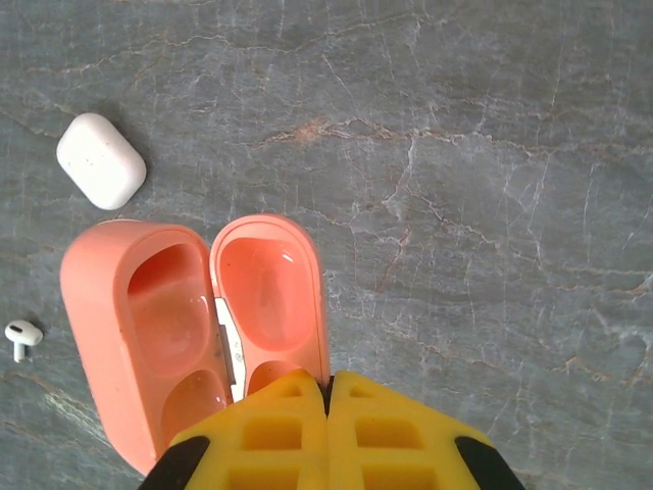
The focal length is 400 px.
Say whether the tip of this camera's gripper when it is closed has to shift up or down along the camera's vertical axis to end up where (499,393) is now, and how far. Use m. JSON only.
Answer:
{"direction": "down", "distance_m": 0.049}

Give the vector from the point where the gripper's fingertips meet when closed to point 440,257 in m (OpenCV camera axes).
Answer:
(0.061, -0.026, 0.130)

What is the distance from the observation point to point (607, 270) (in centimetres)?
20.4

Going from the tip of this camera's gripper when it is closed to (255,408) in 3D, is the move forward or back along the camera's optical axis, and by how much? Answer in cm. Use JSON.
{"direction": "back", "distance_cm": 2.2}

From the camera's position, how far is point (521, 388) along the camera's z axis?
218 mm

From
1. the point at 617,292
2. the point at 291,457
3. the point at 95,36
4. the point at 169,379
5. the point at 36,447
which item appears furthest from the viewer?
the point at 36,447

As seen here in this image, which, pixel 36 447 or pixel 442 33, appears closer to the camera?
pixel 442 33

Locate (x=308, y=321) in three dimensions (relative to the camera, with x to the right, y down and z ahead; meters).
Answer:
(-0.004, 0.016, 0.079)

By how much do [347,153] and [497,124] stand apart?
8.2 cm

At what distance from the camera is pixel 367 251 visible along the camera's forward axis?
0.232 meters

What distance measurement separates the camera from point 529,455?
0.720 feet

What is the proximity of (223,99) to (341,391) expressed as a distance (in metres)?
0.216

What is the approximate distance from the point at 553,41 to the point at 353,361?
20.5 cm

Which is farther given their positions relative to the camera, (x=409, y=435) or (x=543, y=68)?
(x=543, y=68)

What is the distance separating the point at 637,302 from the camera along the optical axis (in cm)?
20.2

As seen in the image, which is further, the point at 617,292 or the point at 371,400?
the point at 617,292

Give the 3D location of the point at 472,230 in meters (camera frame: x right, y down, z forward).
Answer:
(0.078, -0.006, 0.218)

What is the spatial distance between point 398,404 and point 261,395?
26mm

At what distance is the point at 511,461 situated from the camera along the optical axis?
22.2 cm

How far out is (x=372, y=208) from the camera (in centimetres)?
23.0

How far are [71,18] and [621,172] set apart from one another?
34.9 centimetres

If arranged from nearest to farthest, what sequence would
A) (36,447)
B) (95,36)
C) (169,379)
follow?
(169,379) → (95,36) → (36,447)

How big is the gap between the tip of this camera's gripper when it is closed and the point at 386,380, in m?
0.153

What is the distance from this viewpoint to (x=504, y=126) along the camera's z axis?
0.692ft

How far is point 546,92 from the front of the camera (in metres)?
0.205

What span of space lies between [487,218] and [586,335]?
80 millimetres

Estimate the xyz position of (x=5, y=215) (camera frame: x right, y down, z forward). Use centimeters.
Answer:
(-24.1, -1.9, 29.3)
